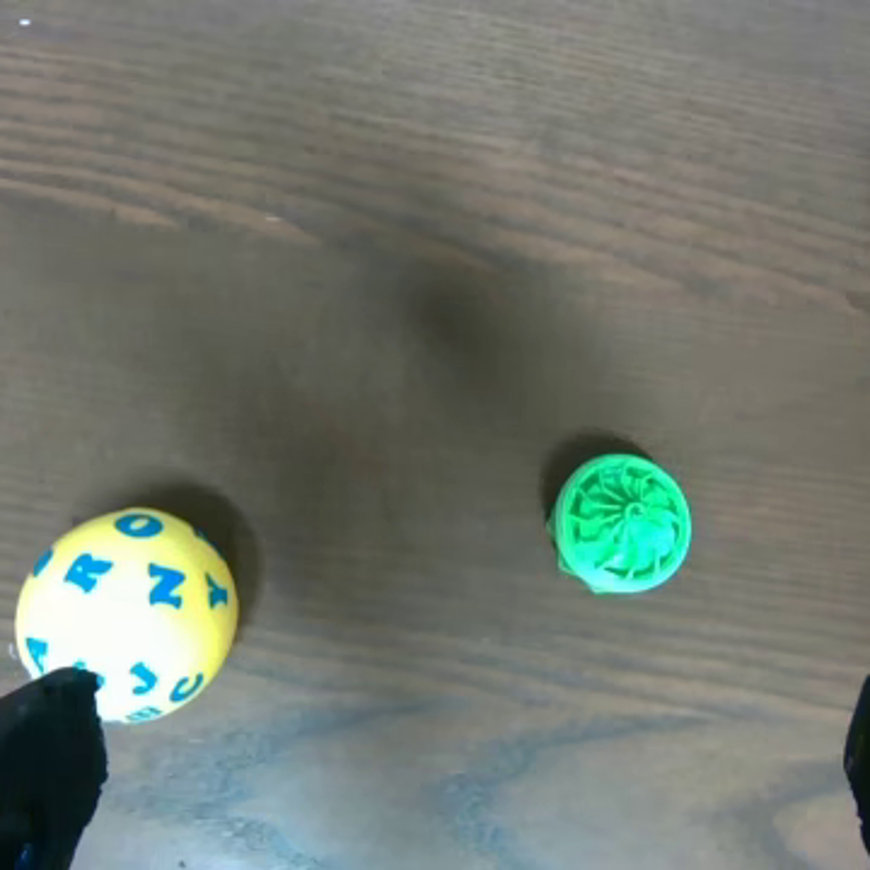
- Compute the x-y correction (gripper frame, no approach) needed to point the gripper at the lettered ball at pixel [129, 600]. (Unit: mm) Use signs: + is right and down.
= [-97, +71]
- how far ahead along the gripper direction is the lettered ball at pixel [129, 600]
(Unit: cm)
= 11.3
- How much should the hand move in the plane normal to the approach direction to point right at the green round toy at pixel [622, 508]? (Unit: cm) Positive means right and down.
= [+5.9, +8.0]
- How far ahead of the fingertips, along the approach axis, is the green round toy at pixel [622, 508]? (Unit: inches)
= 7.1
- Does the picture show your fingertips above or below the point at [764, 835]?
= above
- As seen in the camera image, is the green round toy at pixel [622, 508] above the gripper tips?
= yes
